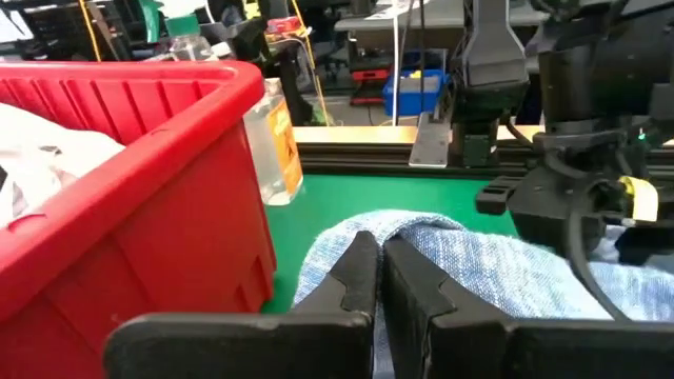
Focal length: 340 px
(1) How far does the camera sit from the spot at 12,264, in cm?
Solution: 9.8
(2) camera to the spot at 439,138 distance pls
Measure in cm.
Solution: 53.5
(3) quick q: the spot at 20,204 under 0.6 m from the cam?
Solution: Yes
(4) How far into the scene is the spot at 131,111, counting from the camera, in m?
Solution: 0.295
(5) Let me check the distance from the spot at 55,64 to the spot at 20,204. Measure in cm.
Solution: 13.1
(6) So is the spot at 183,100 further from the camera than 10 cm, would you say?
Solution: Yes
